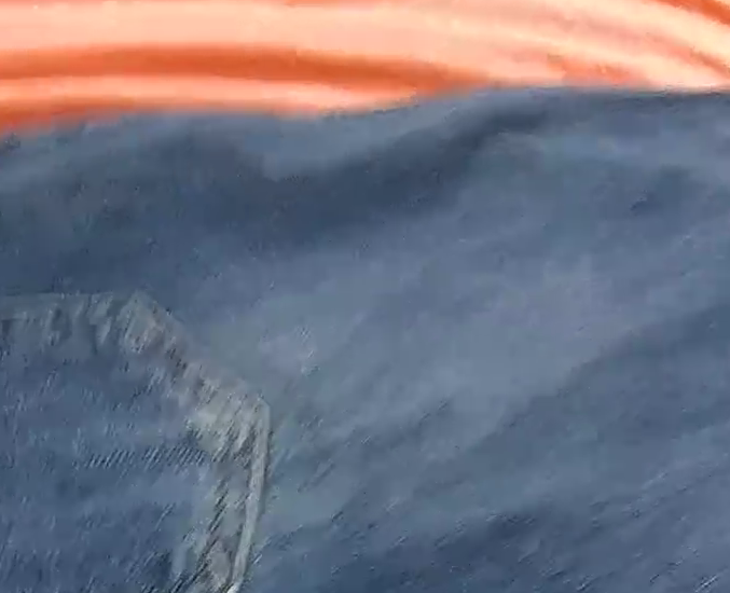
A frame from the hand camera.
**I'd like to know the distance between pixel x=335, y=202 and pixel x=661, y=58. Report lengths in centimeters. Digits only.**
28.1

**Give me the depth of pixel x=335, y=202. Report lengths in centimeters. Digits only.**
29.4

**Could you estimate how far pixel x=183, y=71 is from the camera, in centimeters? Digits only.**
36.5

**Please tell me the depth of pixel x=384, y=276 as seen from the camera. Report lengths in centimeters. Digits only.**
28.2

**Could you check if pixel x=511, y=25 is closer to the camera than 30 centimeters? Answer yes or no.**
no

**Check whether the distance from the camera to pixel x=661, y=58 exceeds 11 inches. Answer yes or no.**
yes

